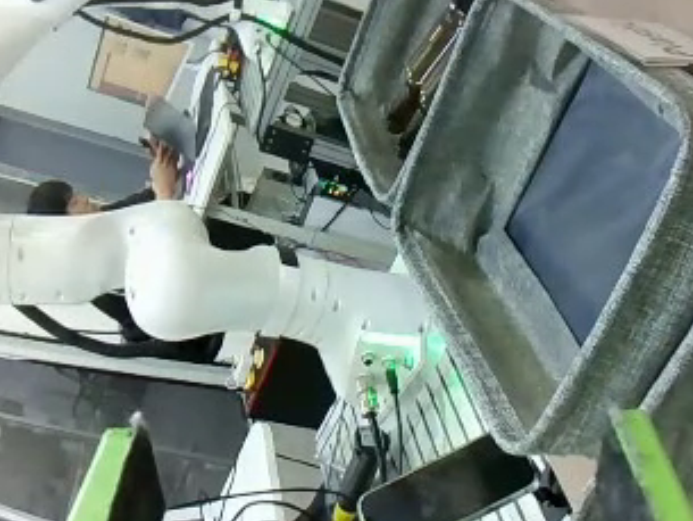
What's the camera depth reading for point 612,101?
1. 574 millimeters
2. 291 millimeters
1.
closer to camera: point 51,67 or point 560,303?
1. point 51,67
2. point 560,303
2.
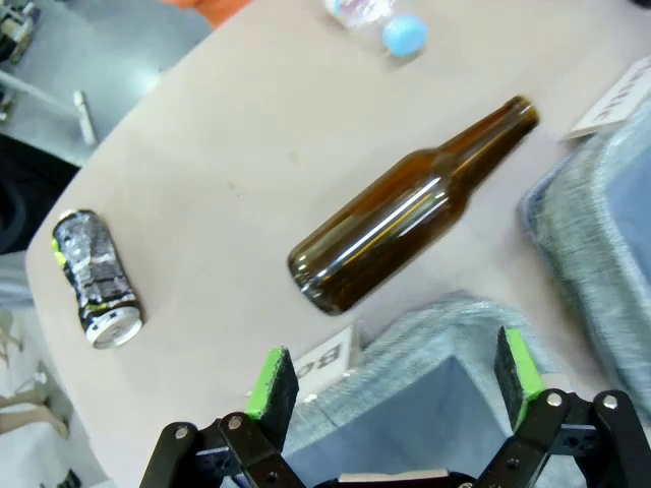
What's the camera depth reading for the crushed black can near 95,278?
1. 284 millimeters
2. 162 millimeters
1.
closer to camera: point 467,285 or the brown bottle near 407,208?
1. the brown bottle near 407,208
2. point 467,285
1.
